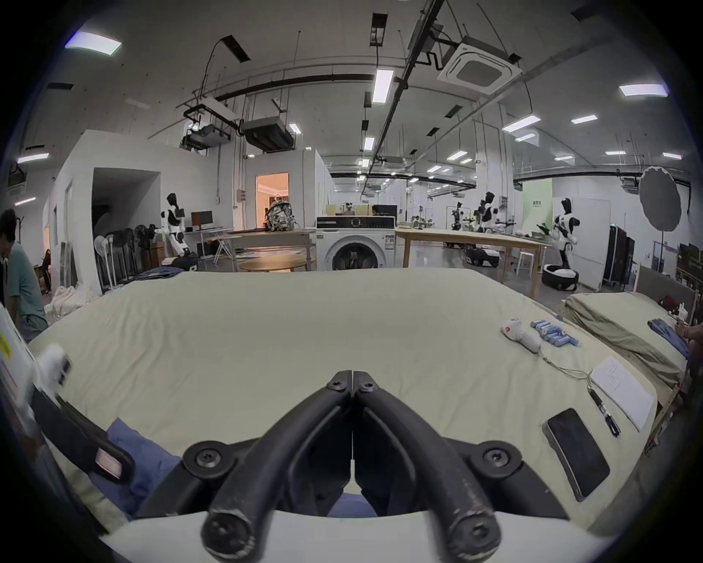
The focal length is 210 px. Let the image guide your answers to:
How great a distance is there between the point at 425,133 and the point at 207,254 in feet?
31.371

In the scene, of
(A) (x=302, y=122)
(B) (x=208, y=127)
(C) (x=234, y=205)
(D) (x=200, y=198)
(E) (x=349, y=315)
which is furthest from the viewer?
(A) (x=302, y=122)

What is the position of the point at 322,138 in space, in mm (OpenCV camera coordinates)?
(-1230, -6062, 7405)

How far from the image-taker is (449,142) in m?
6.516

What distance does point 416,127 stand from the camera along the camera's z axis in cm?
716.7

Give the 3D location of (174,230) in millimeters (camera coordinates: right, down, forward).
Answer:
(-3241, -936, 2821)

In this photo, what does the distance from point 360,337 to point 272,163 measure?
6.922 metres

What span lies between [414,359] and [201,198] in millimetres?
6626

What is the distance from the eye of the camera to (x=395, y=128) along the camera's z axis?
24.155 feet

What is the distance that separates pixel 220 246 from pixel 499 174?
26.533 ft

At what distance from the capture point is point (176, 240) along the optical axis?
2.862 m

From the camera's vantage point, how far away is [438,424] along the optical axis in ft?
0.768

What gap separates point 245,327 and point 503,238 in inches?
80.22

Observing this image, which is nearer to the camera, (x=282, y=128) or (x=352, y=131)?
(x=282, y=128)

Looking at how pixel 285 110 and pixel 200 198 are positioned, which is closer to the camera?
pixel 200 198

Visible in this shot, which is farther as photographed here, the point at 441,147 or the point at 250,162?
the point at 441,147

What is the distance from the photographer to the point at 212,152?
4.647 meters

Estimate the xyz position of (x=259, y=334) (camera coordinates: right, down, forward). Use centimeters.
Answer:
(-22.6, 12.8, 46.7)

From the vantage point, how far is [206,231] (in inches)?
176.98

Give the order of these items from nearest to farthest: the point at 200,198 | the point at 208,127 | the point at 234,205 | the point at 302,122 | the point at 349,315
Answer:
the point at 349,315 → the point at 208,127 → the point at 200,198 → the point at 234,205 → the point at 302,122

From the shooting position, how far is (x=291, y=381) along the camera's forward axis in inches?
12.95

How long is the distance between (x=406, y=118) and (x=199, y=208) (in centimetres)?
818.3

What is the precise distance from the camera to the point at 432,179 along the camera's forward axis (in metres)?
7.112
